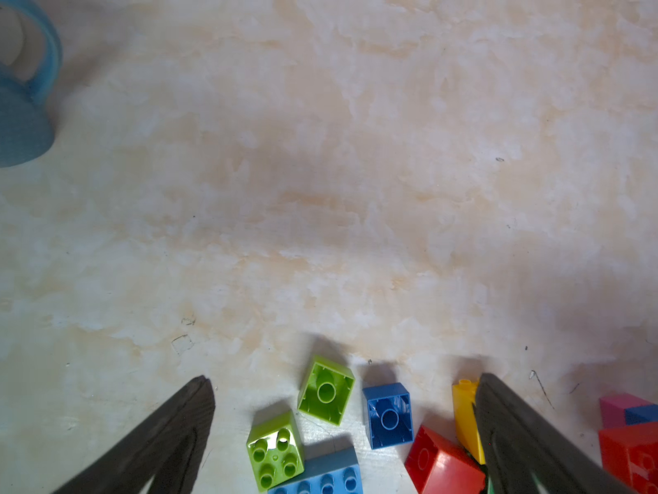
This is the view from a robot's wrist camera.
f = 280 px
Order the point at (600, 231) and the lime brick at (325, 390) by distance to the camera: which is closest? the lime brick at (325, 390)
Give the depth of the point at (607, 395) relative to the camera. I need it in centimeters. 24.0 cm
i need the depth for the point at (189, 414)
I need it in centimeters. 8.2 cm
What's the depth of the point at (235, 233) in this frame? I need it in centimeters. 22.1 cm
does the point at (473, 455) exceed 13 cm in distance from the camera yep
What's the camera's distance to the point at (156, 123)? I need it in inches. 8.7 in
